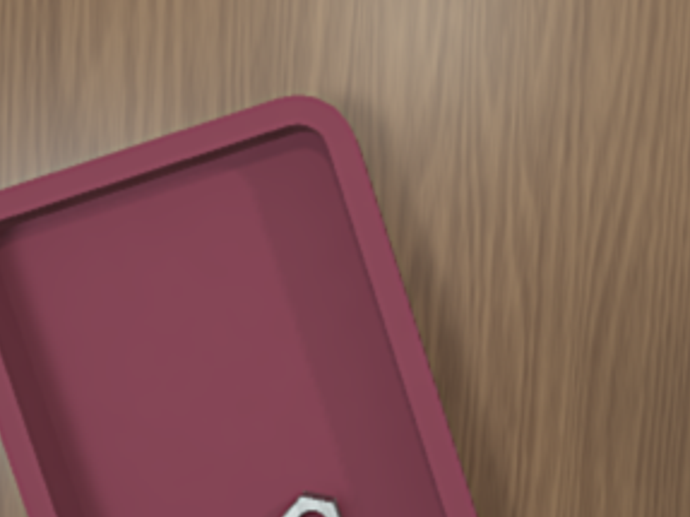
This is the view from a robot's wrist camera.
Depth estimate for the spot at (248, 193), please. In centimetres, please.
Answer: 30.1 cm.
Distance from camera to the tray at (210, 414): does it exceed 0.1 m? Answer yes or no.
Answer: Yes.
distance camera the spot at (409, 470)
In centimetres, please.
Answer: 29.8 cm.
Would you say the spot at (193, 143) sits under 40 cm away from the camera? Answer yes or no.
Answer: Yes.
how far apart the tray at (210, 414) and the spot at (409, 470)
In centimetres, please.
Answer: 6.2 cm.
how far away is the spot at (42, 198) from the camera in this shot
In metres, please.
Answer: 0.286 m.
